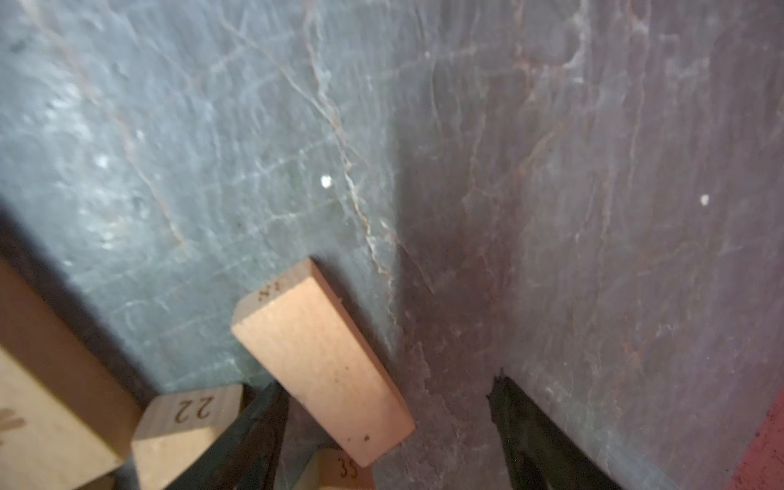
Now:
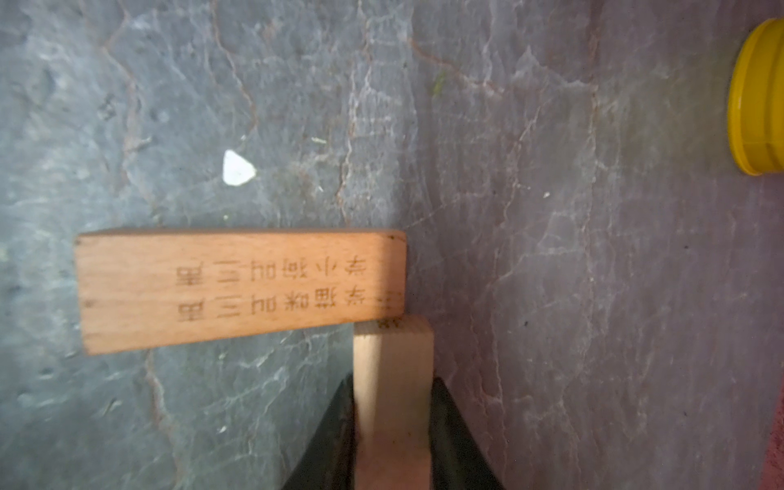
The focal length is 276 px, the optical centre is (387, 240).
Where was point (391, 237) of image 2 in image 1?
moved
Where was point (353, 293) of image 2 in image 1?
moved
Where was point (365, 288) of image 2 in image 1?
moved
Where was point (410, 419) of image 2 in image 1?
moved
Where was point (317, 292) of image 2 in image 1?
moved
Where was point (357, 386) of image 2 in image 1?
moved
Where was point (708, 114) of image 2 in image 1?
out of view
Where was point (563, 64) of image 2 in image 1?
out of view
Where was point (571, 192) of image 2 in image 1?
out of view
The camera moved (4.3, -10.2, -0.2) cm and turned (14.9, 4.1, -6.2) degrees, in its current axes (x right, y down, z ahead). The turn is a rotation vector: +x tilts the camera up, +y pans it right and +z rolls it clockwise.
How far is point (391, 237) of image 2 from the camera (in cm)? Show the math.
Same point in image 1: it moved, so can't triangulate
Estimated depth ≈ 8.3 cm
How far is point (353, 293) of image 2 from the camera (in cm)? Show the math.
Same point in image 1: it moved, so can't triangulate
Estimated depth ≈ 8.0 cm
